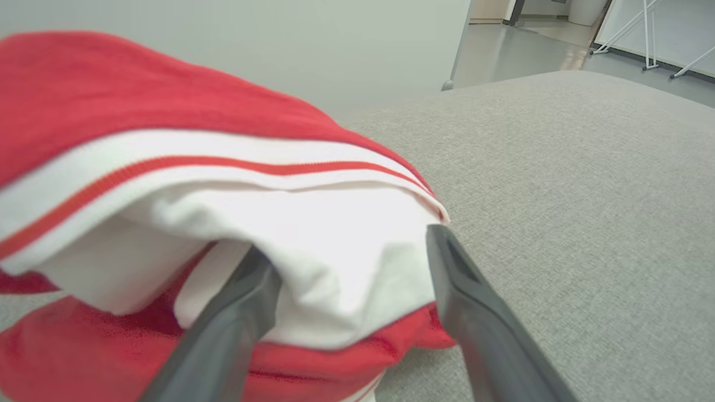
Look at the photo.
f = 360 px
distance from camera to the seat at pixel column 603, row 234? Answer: I'd say 25.9 cm.
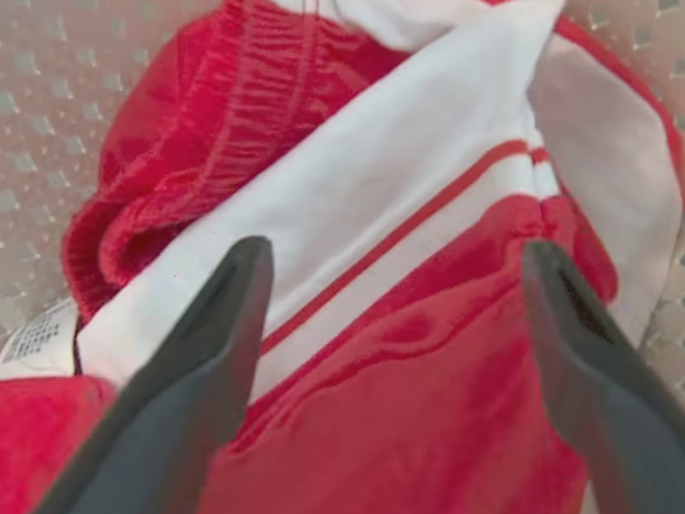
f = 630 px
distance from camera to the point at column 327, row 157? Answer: I'd say 14.3 cm.
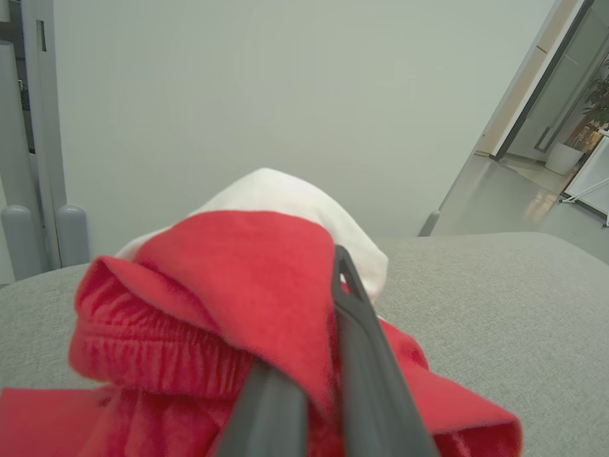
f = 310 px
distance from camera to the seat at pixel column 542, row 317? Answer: I'd say 38.7 cm.
